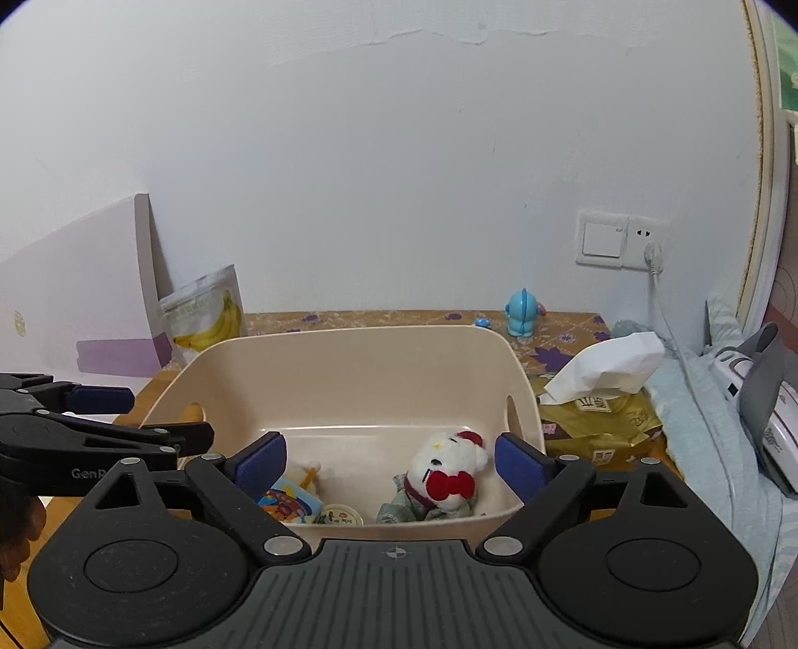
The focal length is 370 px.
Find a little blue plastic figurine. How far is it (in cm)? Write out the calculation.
Location: (521, 312)
Edges: (505, 317), (540, 310)
Span in the image = sqrt((540 - 505)**2 + (317 - 310)**2) = 36 px
Physical span ~ 5.2 cm
Distance = focal length * physical span / span in the image = 370 * 5.2 / 36 = 53.4 cm
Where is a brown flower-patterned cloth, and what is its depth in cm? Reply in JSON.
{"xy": [564, 340], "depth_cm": 50.9}
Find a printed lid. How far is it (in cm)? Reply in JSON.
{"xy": [342, 515], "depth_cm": 27.0}
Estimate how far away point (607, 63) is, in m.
0.356
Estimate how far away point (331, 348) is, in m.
0.345
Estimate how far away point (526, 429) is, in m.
0.248
